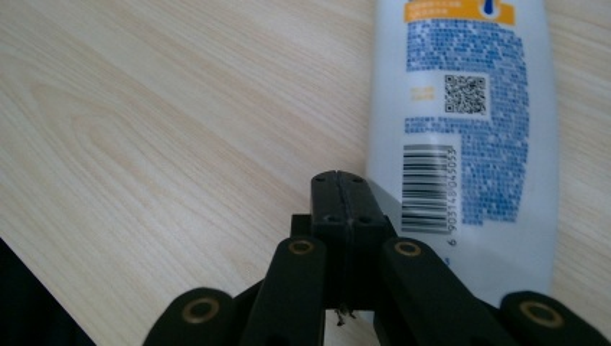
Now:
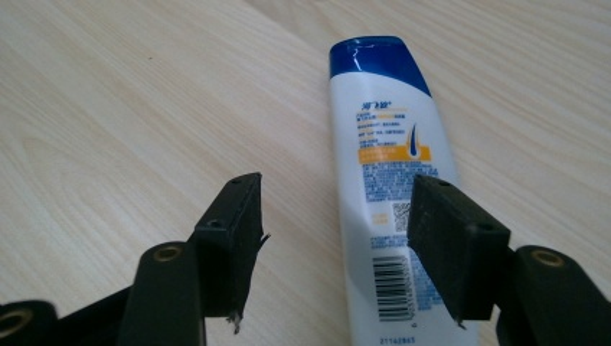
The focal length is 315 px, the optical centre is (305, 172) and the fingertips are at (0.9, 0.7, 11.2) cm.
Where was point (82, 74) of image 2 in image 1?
[85, 9]
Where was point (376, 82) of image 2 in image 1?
out of view
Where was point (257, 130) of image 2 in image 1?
[284, 38]
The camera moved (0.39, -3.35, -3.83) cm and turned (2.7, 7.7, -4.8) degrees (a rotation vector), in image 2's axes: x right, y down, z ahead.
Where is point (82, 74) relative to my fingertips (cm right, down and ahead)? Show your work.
In image 1: (85, 9)
Lens distortion: small
Without the rotation = (85, 9) rotated by (-2.7, -7.7, 4.8) degrees = (38, -10)
Parallax in y = -10 − 74 = -84 px
Pixels from centre = -10 − 172 = -182 px
Depth = (focal length × move down − pixels from centre × move ahead) / parallax = (315 × (-3.35) − (-182) × (-3.83)) / (-84) = (-1055.25 − 697.06) / (-84) = -1752.31 / (-84) = 20.9 cm
Right of the camera ≈ -14.9 cm
Down from the camera ≈ -6.7 cm
Offset = (right, down, depth) − fingertips = (-14.9, -6.7, 20.9) − (0.9, 0.7, 11.2) = (-15.8, -7.4, 9.7) cm
Between the fingers? no
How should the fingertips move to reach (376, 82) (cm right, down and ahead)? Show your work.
In image 1: out of view, so can't triangulate
Depth ≈ 15.6 cm
Right of the camera = (x − centre x) × depth / focal length = (376 − 305) × 15.6 / 315 = 3.5 cm
Down from the camera = (y − centre y) × depth / focal length = (82 − 172) × 15.6 / 315 = -4.5 cm
Offset = (right, down, depth) − fingertips = (3.5, -4.5, 15.6) − (0.9, 0.7, 11.2) = (2.6, -5.2, 4.4) cm
Between the fingers? no
